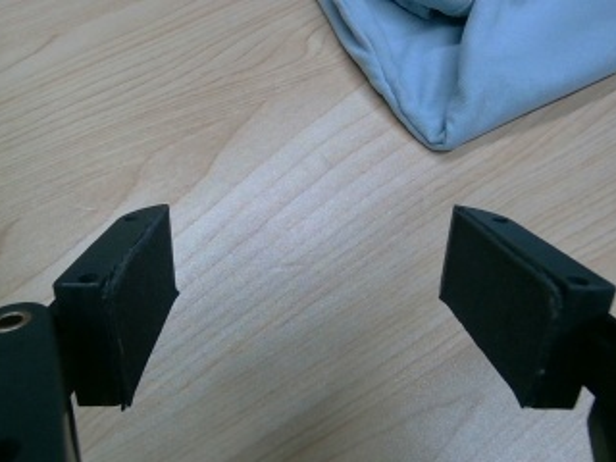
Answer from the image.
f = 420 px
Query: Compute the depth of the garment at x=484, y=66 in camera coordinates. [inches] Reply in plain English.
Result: From the viewpoint of this photo, the garment at x=484, y=66 is 7.2 inches away.
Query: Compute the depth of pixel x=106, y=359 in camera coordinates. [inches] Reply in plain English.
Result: From the viewpoint of this photo, pixel x=106, y=359 is 2.8 inches away.
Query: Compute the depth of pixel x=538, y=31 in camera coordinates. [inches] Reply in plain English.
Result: From the viewpoint of this photo, pixel x=538, y=31 is 8.0 inches away.
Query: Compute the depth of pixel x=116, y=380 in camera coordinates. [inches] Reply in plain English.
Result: From the viewpoint of this photo, pixel x=116, y=380 is 2.9 inches away.
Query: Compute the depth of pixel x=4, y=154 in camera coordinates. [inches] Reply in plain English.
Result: From the viewpoint of this photo, pixel x=4, y=154 is 6.2 inches away.
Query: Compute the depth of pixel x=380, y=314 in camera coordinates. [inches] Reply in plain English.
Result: From the viewpoint of this photo, pixel x=380, y=314 is 5.3 inches away.
